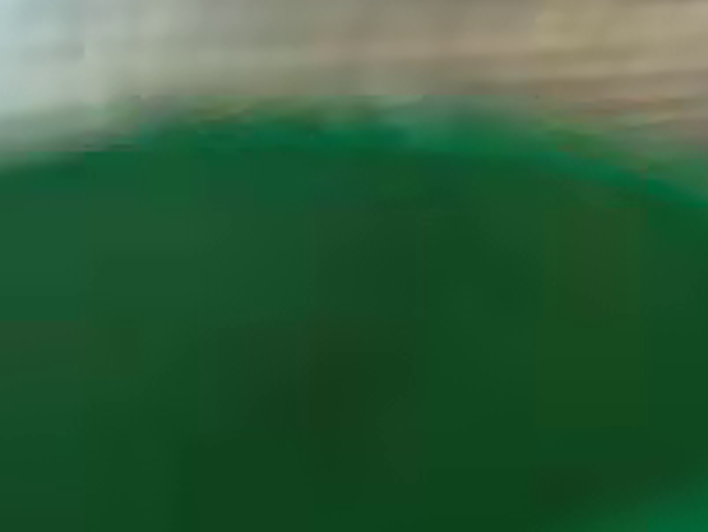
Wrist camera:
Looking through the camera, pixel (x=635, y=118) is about 95 millimeters away.
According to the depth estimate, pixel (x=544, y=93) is 96 millimeters from the camera.
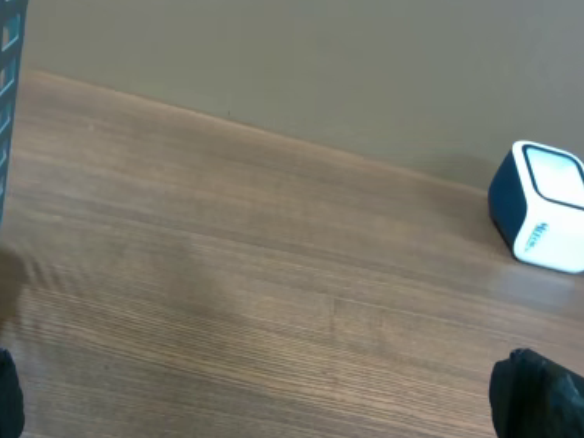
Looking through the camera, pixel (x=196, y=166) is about 505 millimeters away.
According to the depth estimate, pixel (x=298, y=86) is 597 millimeters from the camera.
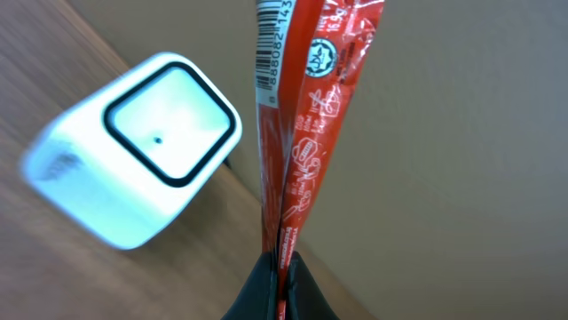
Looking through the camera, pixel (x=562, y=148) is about 253 millimeters away.
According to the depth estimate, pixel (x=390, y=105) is 269 millimeters from the camera.
